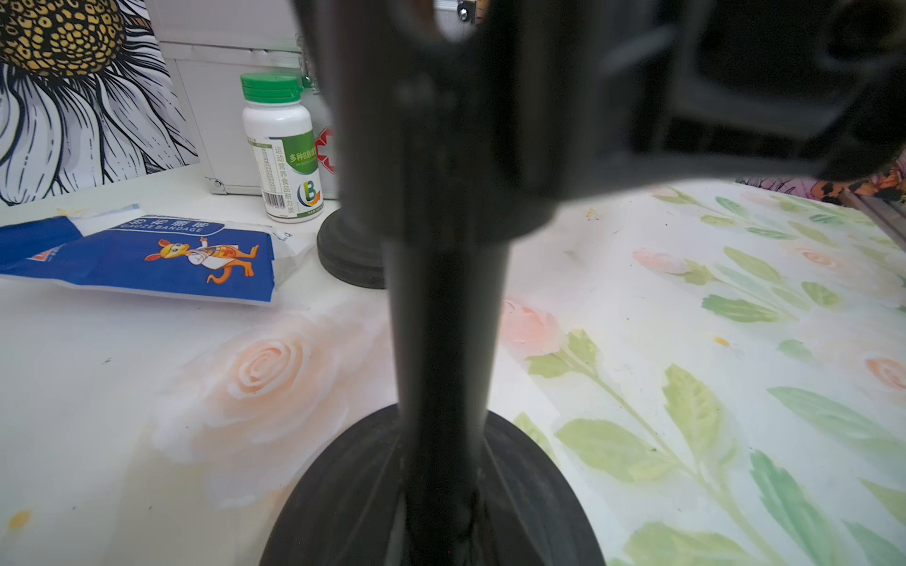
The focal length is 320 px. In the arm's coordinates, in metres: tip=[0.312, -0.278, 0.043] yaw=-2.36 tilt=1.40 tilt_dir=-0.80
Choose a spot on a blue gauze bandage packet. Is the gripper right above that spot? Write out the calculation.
Blue gauze bandage packet: at (171, 256)
Going straight down, the gripper lands at: (433, 518)
Gap right in the image ≈ -0.159 m
Gap up in the image ≈ 0.108 m
Image right, in the arm's axes = (cos(yaw), sin(yaw)) = (cos(-2.36), sin(-2.36)) = (-0.710, -0.704)
Image up, in the arm's axes = (-sin(yaw), cos(yaw)) = (0.704, -0.710)
Move = gap right × image right + gap up × image up = -0.159 × (-0.710, -0.704) + 0.108 × (0.704, -0.710) = (0.189, 0.035) m
New position = tip + move = (0.312, -0.278) + (0.189, 0.035) = (0.501, -0.243) m
Distance to move = √(0.189² + 0.035²) = 0.192 m
Lined up (within 0.02 m)? 0.192 ≥ 0.02, so no
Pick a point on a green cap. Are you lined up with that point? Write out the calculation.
Green cap: at (265, 87)
Going straight down, the gripper lands at: (433, 518)
Gap right in the image ≈ -0.139 m
Gap up in the image ≈ 0.225 m
Image right, in the arm's axes = (cos(yaw), sin(yaw)) = (cos(-2.36), sin(-2.36)) = (-0.710, -0.704)
Image up, in the arm's axes = (-sin(yaw), cos(yaw)) = (0.704, -0.710)
Move = gap right × image right + gap up × image up = -0.139 × (-0.710, -0.704) + 0.225 × (0.704, -0.710) = (0.257, -0.062) m
New position = tip + move = (0.312, -0.278) + (0.257, -0.062) = (0.569, -0.340) m
Distance to move = √(0.257² + (-0.062)²) = 0.264 m
Lined up (within 0.02 m)? 0.264 ≥ 0.02, so no
